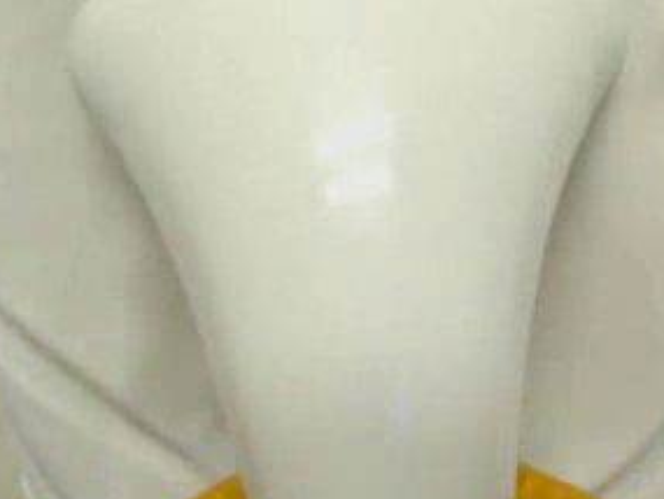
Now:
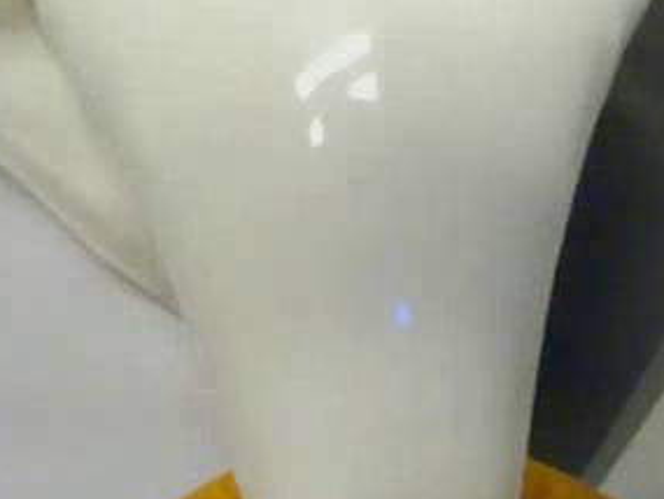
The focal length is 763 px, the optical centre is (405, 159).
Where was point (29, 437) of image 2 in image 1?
out of view
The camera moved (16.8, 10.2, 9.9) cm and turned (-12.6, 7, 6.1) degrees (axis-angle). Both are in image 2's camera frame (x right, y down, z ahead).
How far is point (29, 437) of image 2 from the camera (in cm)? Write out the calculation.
Same point in image 1: out of view, so can't triangulate
Estimated depth: about 20.2 cm
